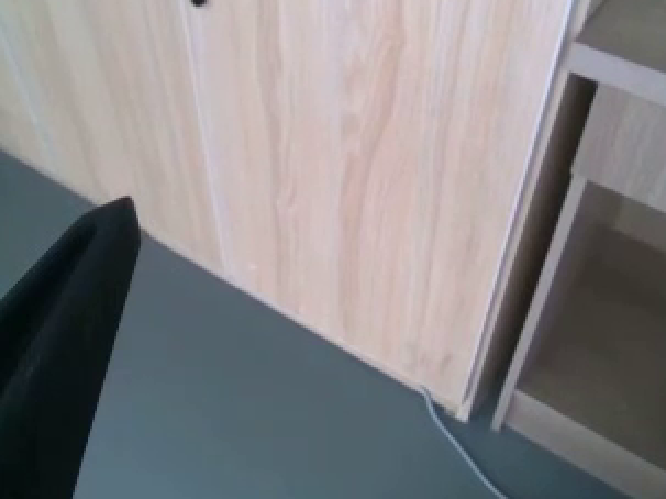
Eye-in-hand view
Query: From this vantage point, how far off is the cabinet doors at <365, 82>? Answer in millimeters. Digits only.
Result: 755
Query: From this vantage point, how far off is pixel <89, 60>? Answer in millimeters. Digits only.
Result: 1022
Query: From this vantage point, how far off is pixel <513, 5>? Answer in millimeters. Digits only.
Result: 609
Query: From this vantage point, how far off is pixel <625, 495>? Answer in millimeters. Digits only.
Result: 1043
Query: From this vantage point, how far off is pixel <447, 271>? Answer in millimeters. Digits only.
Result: 875
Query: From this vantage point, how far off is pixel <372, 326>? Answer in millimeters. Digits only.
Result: 1044
